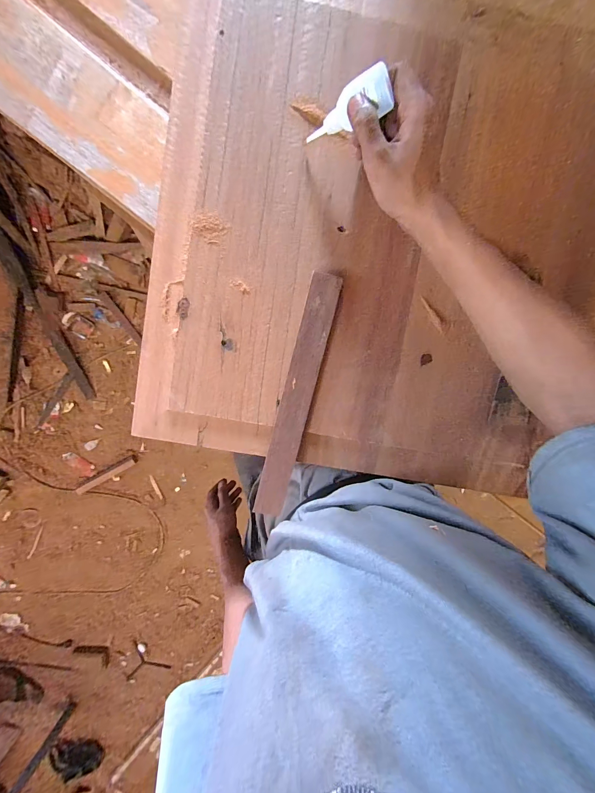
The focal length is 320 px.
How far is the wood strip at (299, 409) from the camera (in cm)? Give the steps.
Edges: (330, 272), (267, 515)
True span ~ 28.7 cm
Span in the image = sqrt((330 - 267)**2 + (515 - 272)**2) = 251 px
Depth = focal length * true span / span in the image = 320 * 28.7 / 251 = 36.6 cm
